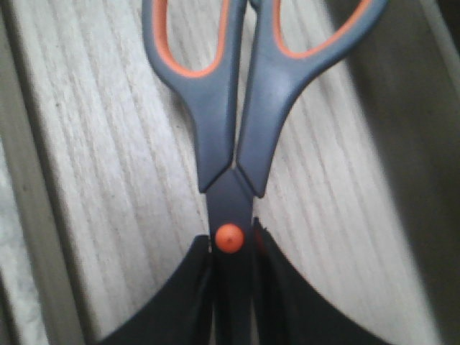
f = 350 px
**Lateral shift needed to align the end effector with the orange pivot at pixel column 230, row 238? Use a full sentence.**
Measured sideways from the fingers, the position of the orange pivot at pixel column 230, row 238 is 0.2 cm left.

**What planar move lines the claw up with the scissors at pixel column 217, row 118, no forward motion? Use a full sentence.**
The horizontal and vertical correction to target the scissors at pixel column 217, row 118 is 0.6 cm left and 4.8 cm up.

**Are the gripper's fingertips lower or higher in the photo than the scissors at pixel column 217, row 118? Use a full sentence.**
In the photo, the gripper's fingertips appear lower than the scissors at pixel column 217, row 118.

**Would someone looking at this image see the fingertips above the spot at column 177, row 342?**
Yes.

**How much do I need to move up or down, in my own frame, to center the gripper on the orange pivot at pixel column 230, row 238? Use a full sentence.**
The vertical component of the orange pivot at pixel column 230, row 238's offset from the gripper axis, in the wrist image, is 1.6 cm up.

